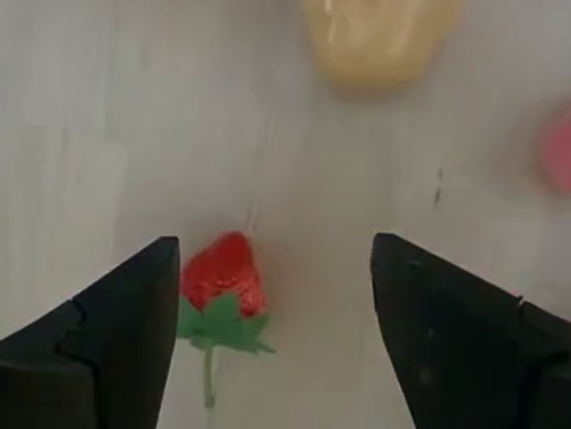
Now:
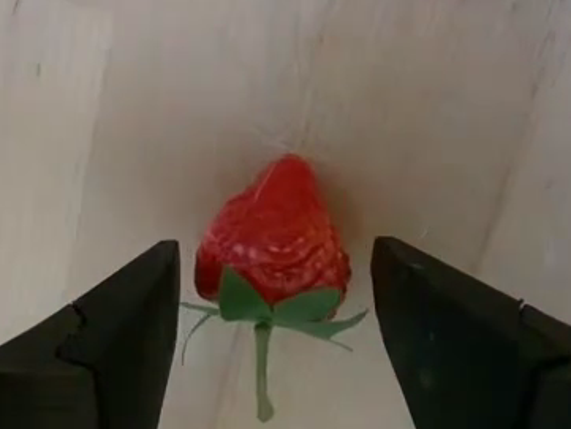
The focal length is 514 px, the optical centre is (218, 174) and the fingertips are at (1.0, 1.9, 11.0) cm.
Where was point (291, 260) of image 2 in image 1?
[232, 289]
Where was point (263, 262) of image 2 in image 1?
[214, 290]
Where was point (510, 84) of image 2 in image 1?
[373, 174]
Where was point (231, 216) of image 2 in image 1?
[194, 264]
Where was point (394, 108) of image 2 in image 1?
[306, 195]
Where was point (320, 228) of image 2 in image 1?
[249, 275]
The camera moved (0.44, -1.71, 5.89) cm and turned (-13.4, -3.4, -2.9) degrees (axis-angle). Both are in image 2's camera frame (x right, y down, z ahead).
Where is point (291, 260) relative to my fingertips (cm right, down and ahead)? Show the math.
In image 1: (232, 289)
Lens distortion: small
With the camera's turn undone = (232, 289) rotated by (13.4, 3.4, 2.9) degrees = (259, 168)
Shift in y = 168 − 260 = -92 px
Pixels from centre = 168 − 174 = -6 px
Depth = (focal length × move down − pixels from centre × move ahead) ÷ shift = (514 × (-1.71) − (-6) × 5.89) ÷ (-92) = (-878.94 − (-35.34)) ÷ (-92) = -843.6 ÷ (-92) = 9.2 cm
Right of the camera = (x − centre x) × depth ÷ focal length = (291 − 218) × 9.2 ÷ 514 = 1.3 cm
Down from the camera = (y − centre y) × depth ÷ focal length = (260 − 174) × 9.2 ÷ 514 = 1.5 cm
From the fingertips = (right, down, depth) − fingertips = (1.3, 1.5, 9.2) − (1.0, 1.9, 11.0) = (0.3, -0.4, -1.8) cm
Between the fingers? yes
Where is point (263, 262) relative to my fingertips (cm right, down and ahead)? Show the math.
In image 1: (214, 290)
Lens distortion: small
With the camera's turn undone = (214, 290) rotated by (13.4, 3.4, 2.9) degrees = (242, 168)
Shift in y = 168 − 262 = -94 px
Pixels from centre = 168 − 174 = -6 px
Depth = (focal length × move down − pixels from centre × move ahead) ÷ shift = (514 × (-1.71) − (-6) × 5.89) ÷ (-94) = (-878.94 − (-35.34)) ÷ (-94) = -843.6 ÷ (-94) = 9.0 cm
Right of the camera = (x − centre x) × depth ÷ focal length = (263 − 218) × 9.0 ÷ 514 = 0.8 cm
Down from the camera = (y − centre y) × depth ÷ focal length = (262 − 174) × 9.0 ÷ 514 = 1.5 cm
From the fingertips = (right, down, depth) − fingertips = (0.8, 1.5, 9.0) − (1.0, 1.9, 11.0) = (-0.2, -0.4, -2.0) cm
Between the fingers? maybe
